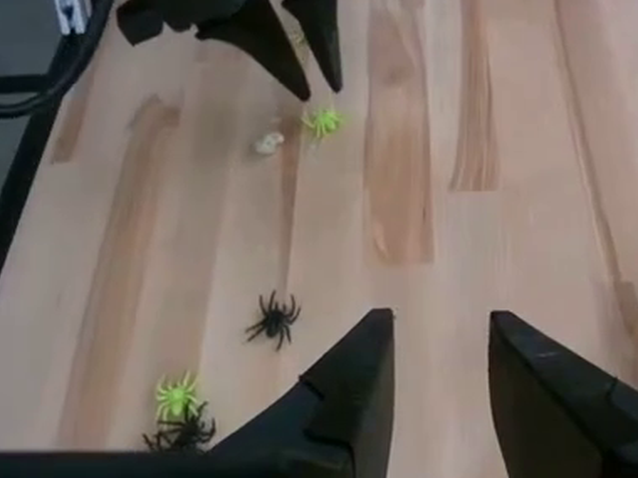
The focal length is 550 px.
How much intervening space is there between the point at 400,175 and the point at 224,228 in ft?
0.38

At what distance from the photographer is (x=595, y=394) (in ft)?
0.22

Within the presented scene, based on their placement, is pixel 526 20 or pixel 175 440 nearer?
pixel 175 440

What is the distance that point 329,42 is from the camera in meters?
0.34

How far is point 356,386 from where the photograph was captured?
73 millimetres

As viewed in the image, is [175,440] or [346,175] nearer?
[175,440]

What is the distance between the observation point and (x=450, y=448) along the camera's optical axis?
0.863 feet

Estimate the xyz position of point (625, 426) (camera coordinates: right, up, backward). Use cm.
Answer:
(3.5, -2.2, -5.8)

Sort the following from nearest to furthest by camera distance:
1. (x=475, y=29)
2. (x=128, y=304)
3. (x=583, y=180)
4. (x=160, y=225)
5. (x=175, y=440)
(x=175, y=440) → (x=583, y=180) → (x=128, y=304) → (x=160, y=225) → (x=475, y=29)

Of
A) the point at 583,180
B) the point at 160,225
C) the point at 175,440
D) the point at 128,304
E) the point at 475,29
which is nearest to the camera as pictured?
the point at 175,440

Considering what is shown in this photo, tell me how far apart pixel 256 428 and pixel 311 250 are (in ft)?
0.89

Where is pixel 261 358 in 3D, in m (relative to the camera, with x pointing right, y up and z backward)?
(-0.031, -0.066, -0.308)

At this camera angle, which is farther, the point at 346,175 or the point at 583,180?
the point at 346,175

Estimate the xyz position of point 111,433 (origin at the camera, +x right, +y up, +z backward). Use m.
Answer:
(-0.109, -0.104, -0.308)

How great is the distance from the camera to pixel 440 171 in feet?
1.11

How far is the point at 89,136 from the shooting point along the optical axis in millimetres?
416

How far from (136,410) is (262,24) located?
9.20 inches

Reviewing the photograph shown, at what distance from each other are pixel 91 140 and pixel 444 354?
292 millimetres

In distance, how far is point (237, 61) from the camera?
42.3 cm

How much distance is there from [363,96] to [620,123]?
172 mm

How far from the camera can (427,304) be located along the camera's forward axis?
0.30m

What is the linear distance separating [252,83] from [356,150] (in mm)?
103

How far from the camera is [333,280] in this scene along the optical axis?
32.1 cm
